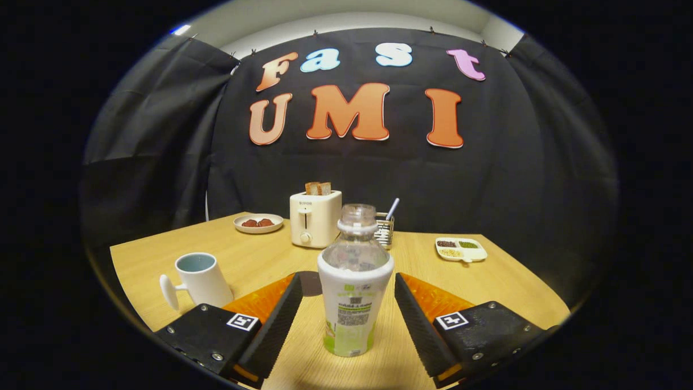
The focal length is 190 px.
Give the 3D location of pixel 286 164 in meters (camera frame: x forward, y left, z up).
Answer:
(0.804, 0.269, 0.159)

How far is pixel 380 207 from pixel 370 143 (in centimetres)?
28.2

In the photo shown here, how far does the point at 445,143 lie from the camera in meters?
0.611

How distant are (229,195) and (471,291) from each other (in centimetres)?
116.8

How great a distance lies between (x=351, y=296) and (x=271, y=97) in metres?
1.077

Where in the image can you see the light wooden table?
(253, 261)

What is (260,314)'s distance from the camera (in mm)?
79

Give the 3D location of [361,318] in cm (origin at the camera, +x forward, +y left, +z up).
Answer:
(12.6, -1.3, -12.0)

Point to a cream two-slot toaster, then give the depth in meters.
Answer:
(314,218), 0.471 meters

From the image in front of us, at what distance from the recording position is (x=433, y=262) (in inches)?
15.49

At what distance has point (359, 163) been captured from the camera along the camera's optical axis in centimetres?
70.4

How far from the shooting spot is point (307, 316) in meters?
0.218

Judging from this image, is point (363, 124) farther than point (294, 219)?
Yes

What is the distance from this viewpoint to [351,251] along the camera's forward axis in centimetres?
12.8

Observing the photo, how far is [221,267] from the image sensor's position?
0.327 meters

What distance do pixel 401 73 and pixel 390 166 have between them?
1.646ft

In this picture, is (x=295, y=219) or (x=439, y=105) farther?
(x=439, y=105)

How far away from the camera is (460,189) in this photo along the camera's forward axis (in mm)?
614

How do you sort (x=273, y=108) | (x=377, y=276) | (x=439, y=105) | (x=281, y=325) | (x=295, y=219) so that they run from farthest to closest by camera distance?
(x=273, y=108) > (x=439, y=105) > (x=295, y=219) > (x=377, y=276) > (x=281, y=325)
